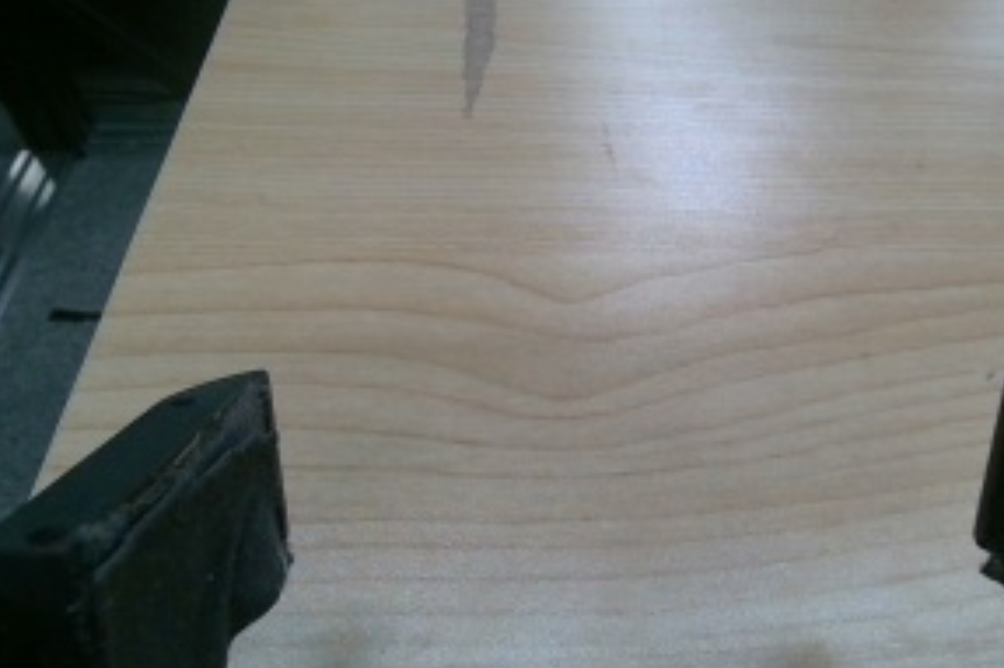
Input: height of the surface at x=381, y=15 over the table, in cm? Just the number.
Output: 0.0
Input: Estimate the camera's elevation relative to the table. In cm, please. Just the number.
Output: 10.4
